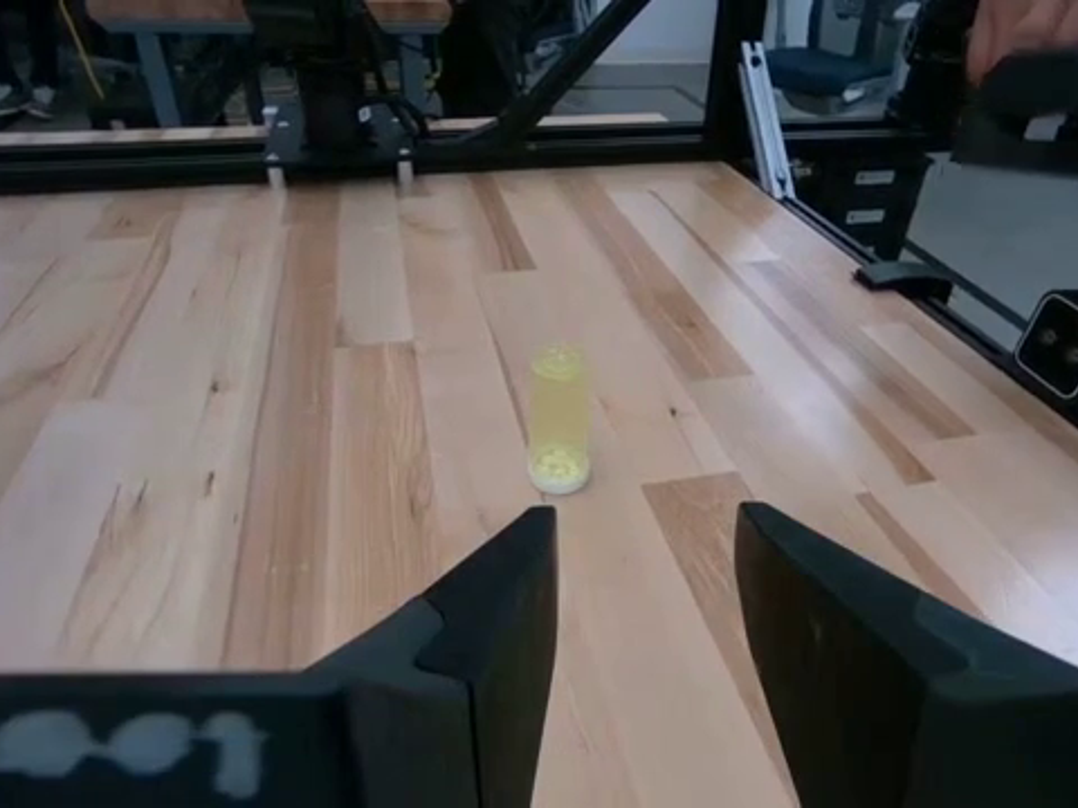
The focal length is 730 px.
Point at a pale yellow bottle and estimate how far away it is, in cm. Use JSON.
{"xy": [562, 378], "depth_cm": 28.0}
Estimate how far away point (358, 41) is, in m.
0.572
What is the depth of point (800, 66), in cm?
299.1
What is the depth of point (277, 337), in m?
0.408
